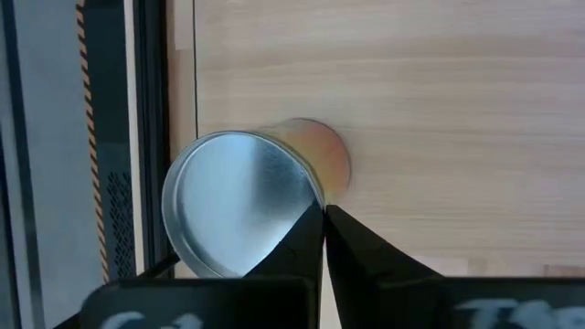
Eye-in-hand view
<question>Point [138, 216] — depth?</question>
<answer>28.5 cm</answer>
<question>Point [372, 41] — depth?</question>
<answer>19.7 cm</answer>
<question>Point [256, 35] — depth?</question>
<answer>21.4 cm</answer>
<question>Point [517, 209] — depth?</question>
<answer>18.8 cm</answer>
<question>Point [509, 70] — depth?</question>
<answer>18.2 cm</answer>
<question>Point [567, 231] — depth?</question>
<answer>18.4 cm</answer>
